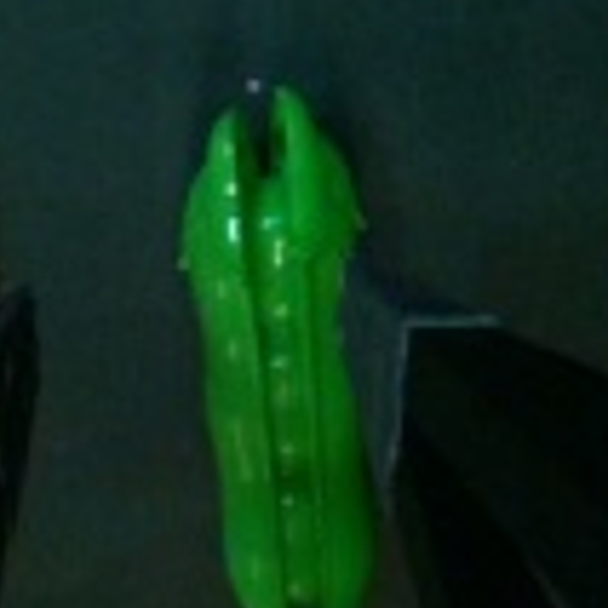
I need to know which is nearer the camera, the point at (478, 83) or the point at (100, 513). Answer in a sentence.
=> Checking the point at (478, 83) against the point at (100, 513), the one with less depth is the point at (478, 83).
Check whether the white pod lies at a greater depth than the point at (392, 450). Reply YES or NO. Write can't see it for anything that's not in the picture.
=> can't see it
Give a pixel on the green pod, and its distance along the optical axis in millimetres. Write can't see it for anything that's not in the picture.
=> (260, 427), 163 mm
